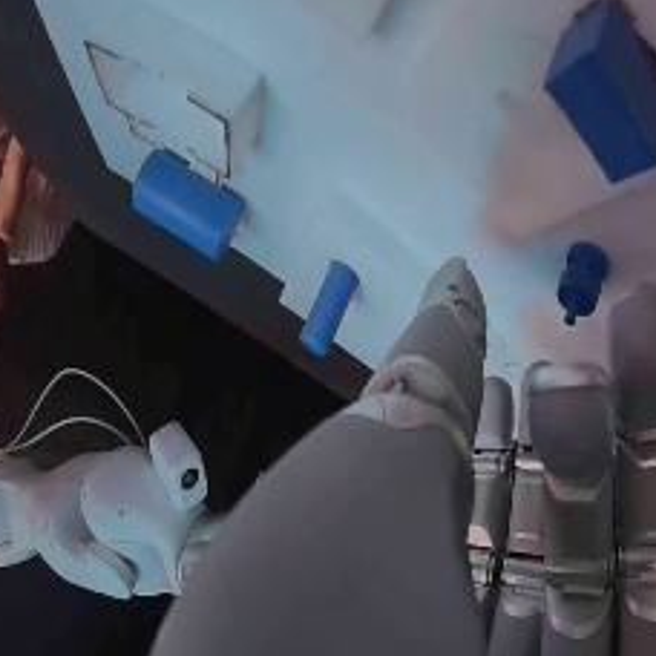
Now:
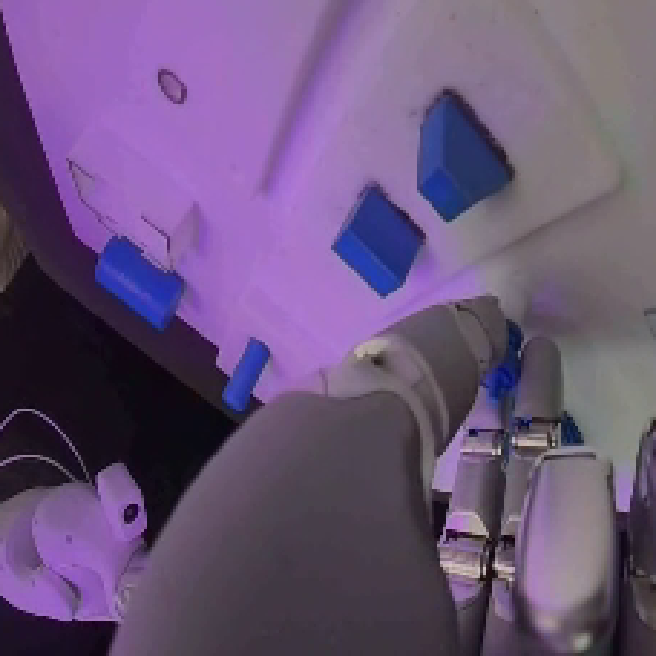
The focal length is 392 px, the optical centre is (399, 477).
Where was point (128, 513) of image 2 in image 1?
[186, 480]
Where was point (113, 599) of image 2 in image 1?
[174, 573]
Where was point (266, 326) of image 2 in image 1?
[355, 245]
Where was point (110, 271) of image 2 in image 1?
[150, 195]
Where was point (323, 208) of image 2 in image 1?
[494, 45]
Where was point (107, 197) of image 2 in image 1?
[140, 85]
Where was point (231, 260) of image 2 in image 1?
[311, 158]
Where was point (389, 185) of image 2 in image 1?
[634, 8]
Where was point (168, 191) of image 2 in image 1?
[224, 64]
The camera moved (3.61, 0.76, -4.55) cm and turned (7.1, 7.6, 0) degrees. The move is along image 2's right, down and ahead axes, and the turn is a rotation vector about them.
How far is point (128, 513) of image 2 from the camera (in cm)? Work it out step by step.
Same point in image 1: (186, 480)
Lens distortion: too large to triangulate
Depth ≈ 30.3 cm
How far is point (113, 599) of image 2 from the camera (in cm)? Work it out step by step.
Same point in image 1: (174, 573)
Lens distortion: too large to triangulate
Depth ≈ 30.1 cm
